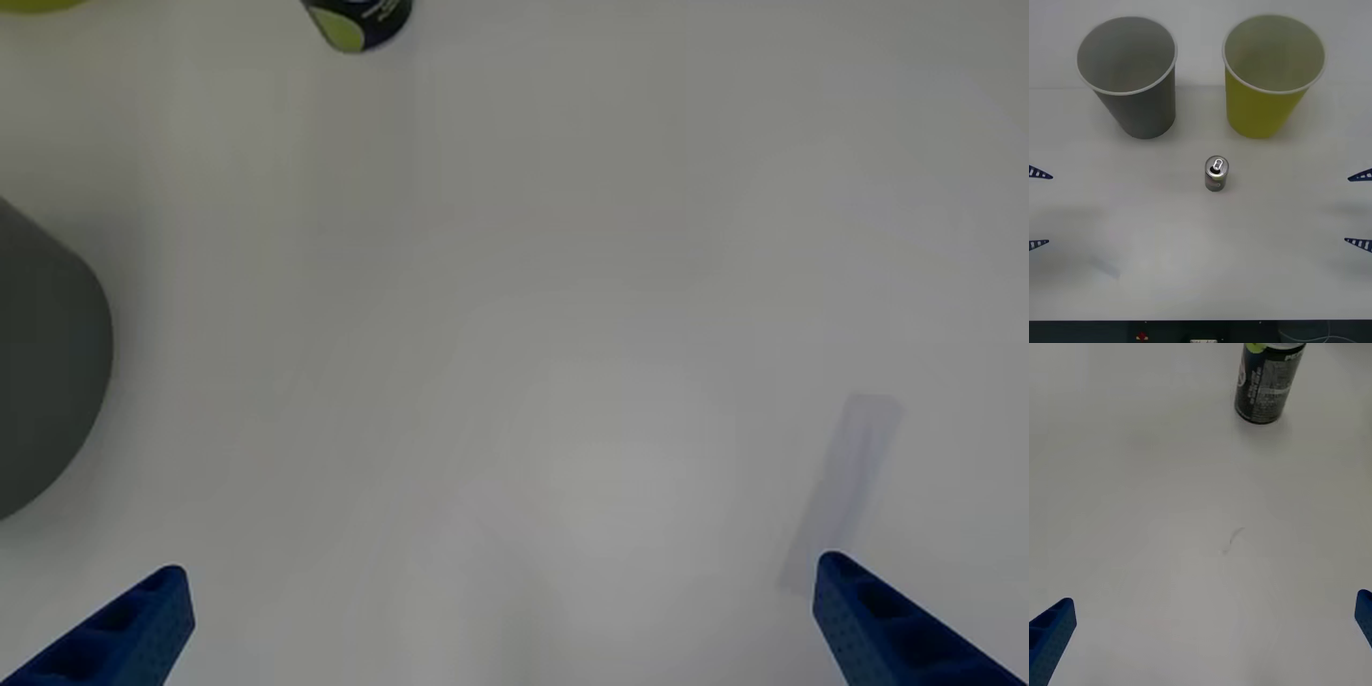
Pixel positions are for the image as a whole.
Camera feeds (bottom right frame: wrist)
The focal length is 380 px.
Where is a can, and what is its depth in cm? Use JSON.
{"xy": [1270, 365], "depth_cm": 31.7}
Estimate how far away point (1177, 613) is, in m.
0.290
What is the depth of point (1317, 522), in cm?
34.3
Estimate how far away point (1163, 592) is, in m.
0.296
